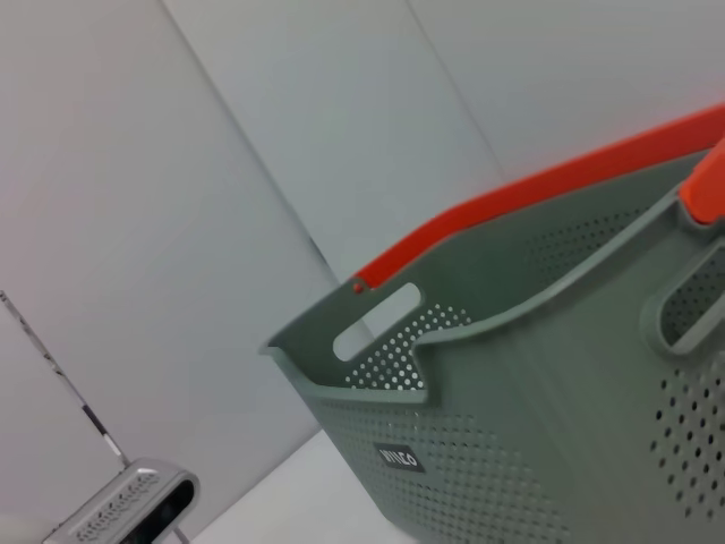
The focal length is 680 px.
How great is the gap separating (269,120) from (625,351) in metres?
0.67

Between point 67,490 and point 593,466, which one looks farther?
point 67,490

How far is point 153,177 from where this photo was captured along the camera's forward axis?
90.0 cm

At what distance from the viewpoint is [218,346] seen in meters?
0.91

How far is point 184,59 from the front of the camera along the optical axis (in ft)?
3.05

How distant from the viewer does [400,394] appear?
0.40 meters

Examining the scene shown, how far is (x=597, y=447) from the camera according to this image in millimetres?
316

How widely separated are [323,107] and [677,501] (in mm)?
584

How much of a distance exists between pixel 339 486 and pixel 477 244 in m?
0.30

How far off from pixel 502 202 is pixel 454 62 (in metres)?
0.13

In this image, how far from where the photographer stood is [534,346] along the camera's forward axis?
0.30 metres

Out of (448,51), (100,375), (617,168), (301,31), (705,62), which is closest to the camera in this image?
(705,62)

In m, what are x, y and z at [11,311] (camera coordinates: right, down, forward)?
(-0.425, 0.044, 0.822)

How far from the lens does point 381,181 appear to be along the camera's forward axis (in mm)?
785

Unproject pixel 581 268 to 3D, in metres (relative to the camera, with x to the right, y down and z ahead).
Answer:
(0.092, -0.003, 0.299)

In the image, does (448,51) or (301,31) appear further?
(301,31)

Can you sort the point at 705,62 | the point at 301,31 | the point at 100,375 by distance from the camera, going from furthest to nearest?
the point at 100,375
the point at 301,31
the point at 705,62

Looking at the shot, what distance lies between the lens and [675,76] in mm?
461

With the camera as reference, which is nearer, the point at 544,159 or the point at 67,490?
the point at 544,159

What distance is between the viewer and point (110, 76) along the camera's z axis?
886mm

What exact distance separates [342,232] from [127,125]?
0.31 m

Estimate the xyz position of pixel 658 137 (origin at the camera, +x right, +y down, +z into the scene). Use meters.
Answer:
(0.199, -0.094, 0.478)

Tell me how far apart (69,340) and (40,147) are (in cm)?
23.8
